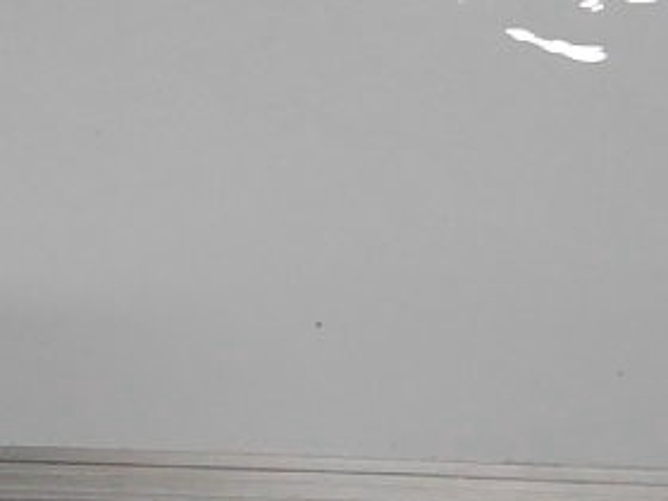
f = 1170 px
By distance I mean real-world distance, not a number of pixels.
**Question:** Give me the direct distance from the point at (621, 3) to the point at (316, 440). Use a full sentence.
**Answer:** The distance of the point at (621, 3) from the point at (316, 440) is about 3.7 inches.

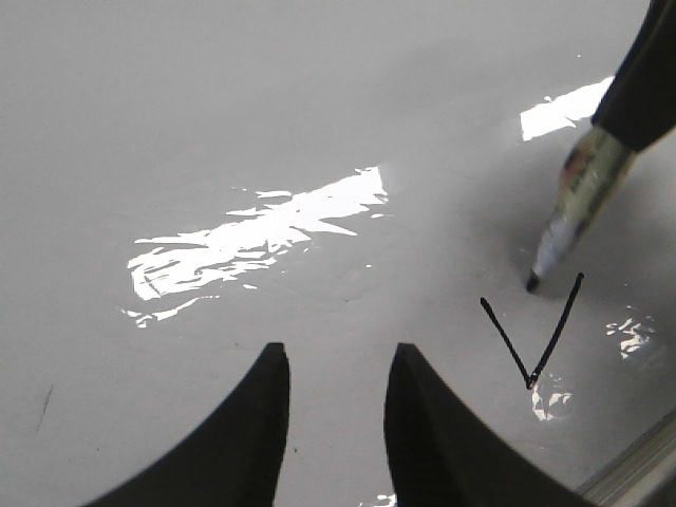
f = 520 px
**Question:** Give me the direct distance from the point at (118, 63) to the point at (73, 243). Use a full sentence.
**Answer:** The distance of the point at (118, 63) from the point at (73, 243) is about 3.7 inches.

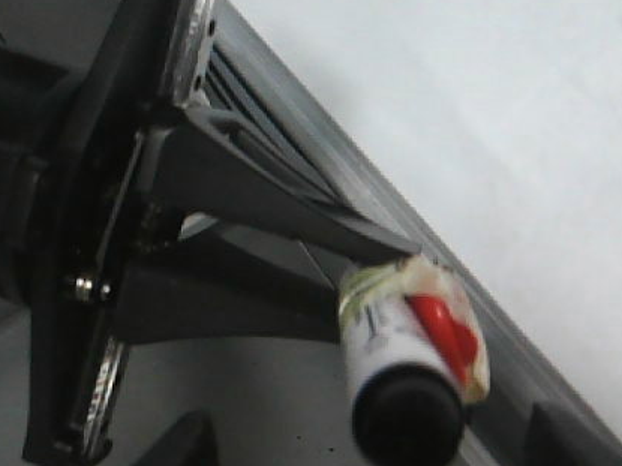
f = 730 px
**Question:** Give me the direct distance from the point at (421, 411) to the point at (417, 240). Use a full sentence.
**Answer:** The distance of the point at (421, 411) from the point at (417, 240) is about 6.8 inches.

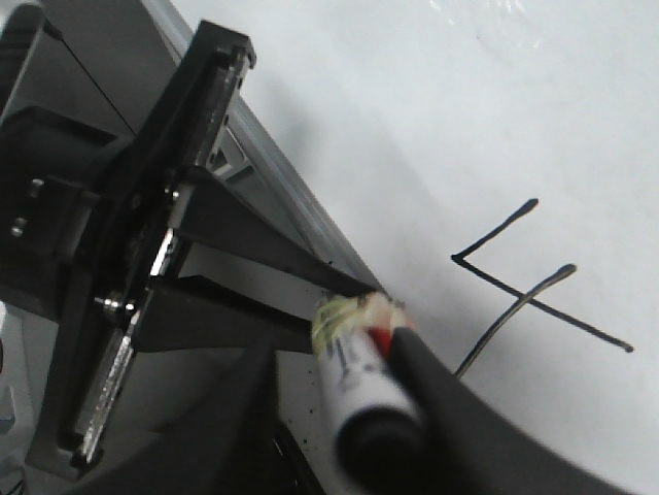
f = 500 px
**Question:** Give me the direct distance from the point at (445, 195) to the point at (542, 342). Use a full sentence.
**Answer:** The distance of the point at (445, 195) from the point at (542, 342) is about 2.9 inches.

